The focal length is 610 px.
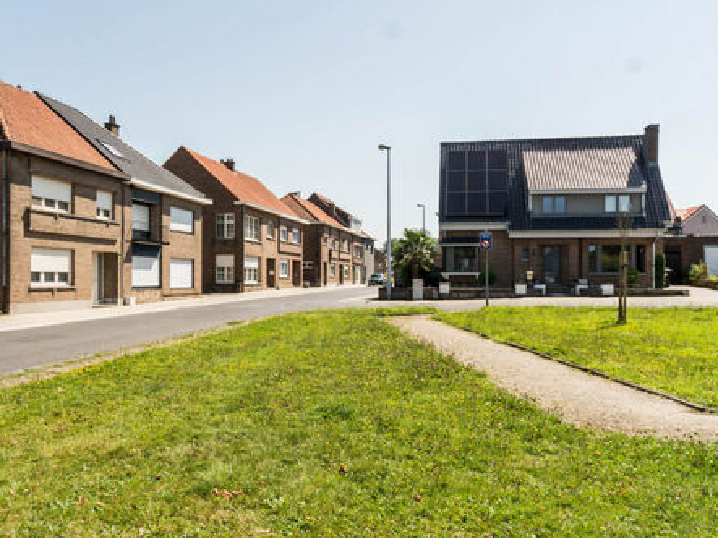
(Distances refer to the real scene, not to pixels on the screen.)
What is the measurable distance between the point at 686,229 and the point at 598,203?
1494 cm

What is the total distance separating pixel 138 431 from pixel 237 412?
1151 mm

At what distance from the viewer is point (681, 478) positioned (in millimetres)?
5082

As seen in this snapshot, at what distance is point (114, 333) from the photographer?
17.1 metres

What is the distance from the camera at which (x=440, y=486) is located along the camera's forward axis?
486 cm

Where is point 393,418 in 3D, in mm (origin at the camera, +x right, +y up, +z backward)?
(358, -1573, -6754)

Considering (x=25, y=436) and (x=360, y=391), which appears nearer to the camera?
(x=25, y=436)

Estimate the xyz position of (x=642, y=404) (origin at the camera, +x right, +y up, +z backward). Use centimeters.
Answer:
(347, -162, -780)

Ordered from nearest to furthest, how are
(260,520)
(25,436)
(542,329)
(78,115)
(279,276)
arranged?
(260,520)
(25,436)
(542,329)
(78,115)
(279,276)

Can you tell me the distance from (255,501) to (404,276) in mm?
30400

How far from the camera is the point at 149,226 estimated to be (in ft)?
110

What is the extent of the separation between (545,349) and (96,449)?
8951mm

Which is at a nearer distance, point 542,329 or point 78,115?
point 542,329

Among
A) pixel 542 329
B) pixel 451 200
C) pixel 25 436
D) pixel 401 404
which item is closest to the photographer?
pixel 25 436

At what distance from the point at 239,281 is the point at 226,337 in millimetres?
29748

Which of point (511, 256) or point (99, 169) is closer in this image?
point (99, 169)

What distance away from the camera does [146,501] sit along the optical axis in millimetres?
4583

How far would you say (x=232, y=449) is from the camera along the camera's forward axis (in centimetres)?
573

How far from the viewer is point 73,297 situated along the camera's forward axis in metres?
25.9

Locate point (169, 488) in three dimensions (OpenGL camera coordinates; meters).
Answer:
(-1.44, -1.65, -4.82)

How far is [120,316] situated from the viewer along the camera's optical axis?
23048 mm

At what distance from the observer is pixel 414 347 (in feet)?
41.4

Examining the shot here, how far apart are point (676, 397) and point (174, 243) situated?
31.6 m
